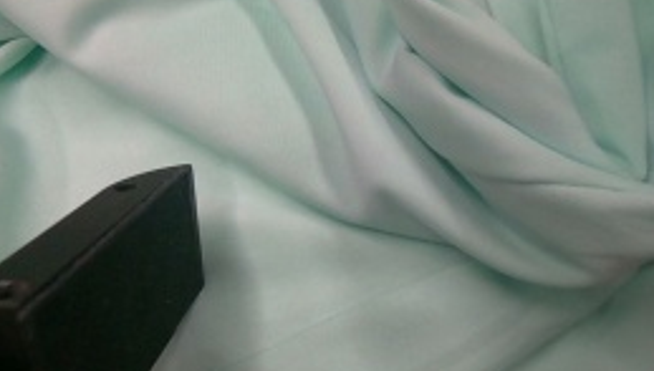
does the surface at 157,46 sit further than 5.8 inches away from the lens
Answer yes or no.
no
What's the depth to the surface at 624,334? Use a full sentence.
The z-distance from the camera to the surface at 624,334 is 3.0 inches.
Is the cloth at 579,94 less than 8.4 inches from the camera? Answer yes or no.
yes
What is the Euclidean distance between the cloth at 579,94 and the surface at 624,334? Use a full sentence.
Between the cloth at 579,94 and the surface at 624,334, the distance is 1.6 inches.
